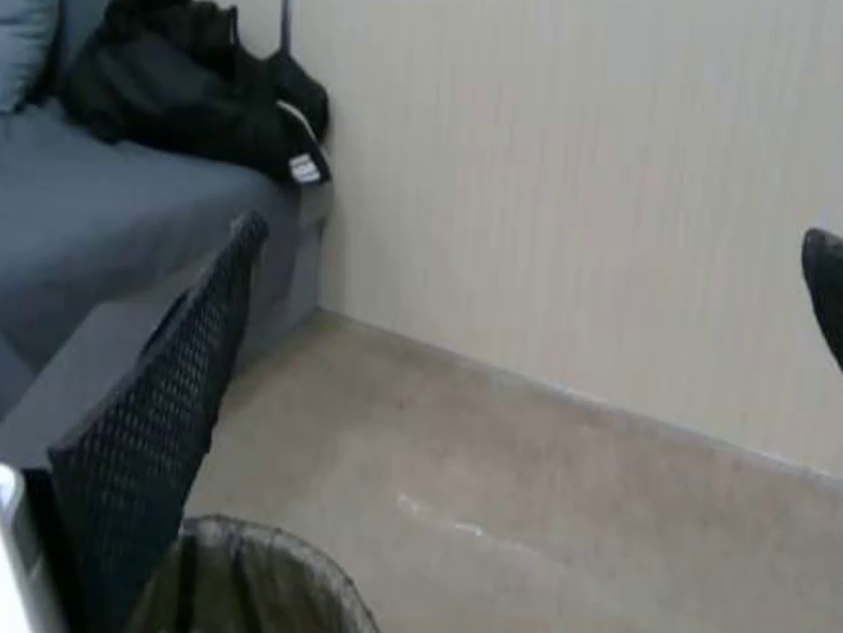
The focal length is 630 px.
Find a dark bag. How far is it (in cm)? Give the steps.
Location: (163, 76)
Edge pixels: (88, 39), (320, 141)
Apparent size = sqrt((320 - 88)**2 + (141 - 39)**2) = 253 px
Real size ~ 48.0 cm
Depth = focal length * real size / apparent size = 630 * 48.0 / 253 = 119.5 cm
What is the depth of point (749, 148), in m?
1.08
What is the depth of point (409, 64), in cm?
122.6
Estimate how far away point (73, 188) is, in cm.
87.3
